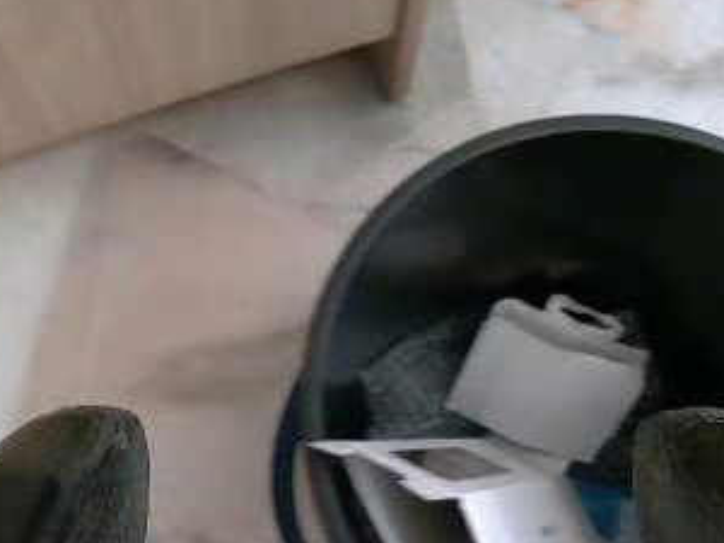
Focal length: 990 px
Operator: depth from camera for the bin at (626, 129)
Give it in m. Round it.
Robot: 0.50 metres
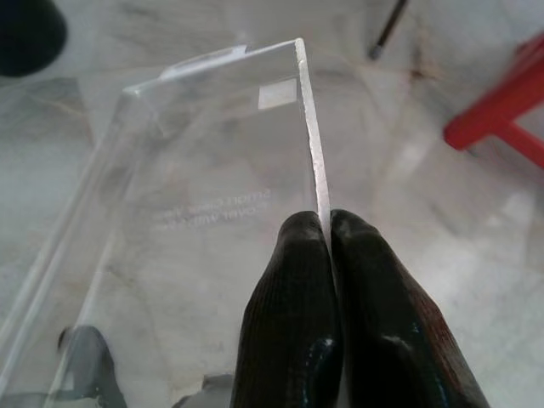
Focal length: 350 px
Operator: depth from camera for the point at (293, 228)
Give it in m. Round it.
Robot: 0.08 metres
